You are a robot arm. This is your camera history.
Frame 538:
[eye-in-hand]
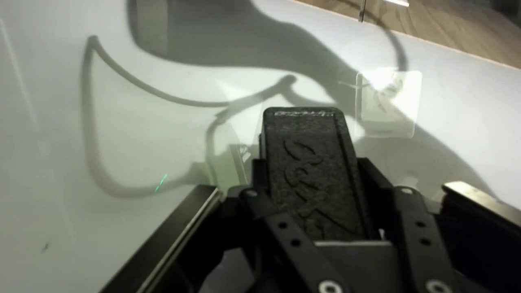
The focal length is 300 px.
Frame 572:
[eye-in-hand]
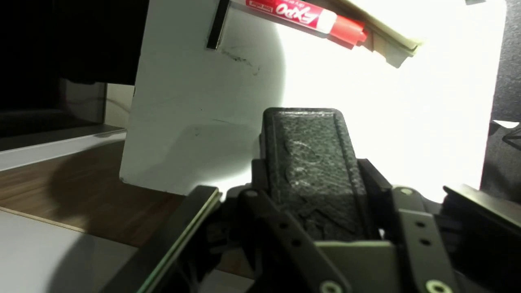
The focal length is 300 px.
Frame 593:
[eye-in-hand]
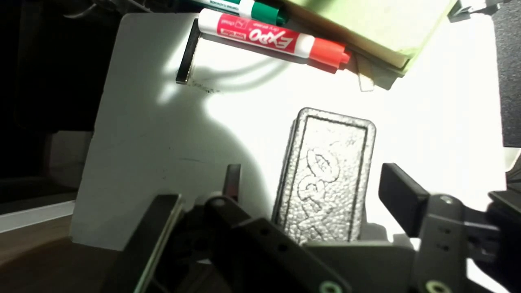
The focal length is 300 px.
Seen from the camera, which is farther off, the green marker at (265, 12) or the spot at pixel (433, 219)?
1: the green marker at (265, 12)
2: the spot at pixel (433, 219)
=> 1
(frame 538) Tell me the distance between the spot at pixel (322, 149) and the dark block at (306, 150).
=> 9 mm
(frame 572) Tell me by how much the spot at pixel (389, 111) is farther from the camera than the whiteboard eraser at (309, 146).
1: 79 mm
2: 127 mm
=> 1
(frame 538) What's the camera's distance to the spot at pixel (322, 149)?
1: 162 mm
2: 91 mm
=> 1
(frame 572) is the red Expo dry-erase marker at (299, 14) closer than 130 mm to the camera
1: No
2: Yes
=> 1
